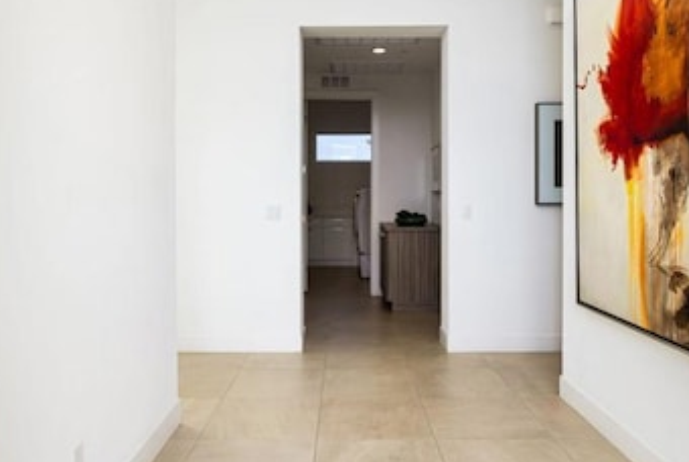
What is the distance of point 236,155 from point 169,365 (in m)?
2.28

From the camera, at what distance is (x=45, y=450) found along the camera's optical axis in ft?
6.89

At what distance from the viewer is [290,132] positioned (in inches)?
213

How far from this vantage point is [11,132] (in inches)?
72.9

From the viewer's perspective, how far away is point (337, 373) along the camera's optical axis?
482 cm

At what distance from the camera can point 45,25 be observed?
2055 mm

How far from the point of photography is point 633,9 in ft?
9.82

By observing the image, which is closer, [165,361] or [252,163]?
[165,361]

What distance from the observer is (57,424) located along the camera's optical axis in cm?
218

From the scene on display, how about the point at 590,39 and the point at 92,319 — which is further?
the point at 590,39

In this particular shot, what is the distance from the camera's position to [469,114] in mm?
5401

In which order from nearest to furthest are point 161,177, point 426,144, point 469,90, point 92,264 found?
1. point 92,264
2. point 161,177
3. point 469,90
4. point 426,144

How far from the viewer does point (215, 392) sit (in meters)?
4.41

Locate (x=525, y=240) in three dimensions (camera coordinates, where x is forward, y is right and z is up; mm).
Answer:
(5482, 1414, -64)

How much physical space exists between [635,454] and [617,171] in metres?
1.28

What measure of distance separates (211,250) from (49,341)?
11.2 ft

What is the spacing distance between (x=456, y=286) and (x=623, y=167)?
96.6 inches

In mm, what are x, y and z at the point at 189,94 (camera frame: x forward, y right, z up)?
(5401, -1215, 1074)

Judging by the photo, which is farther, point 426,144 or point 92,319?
point 426,144

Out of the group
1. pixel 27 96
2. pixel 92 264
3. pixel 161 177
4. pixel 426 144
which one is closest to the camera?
pixel 27 96

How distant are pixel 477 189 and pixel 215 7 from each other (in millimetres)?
2479

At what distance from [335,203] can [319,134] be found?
1.26 meters

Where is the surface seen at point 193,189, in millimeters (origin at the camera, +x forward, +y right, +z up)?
(5467, -1188, 332)
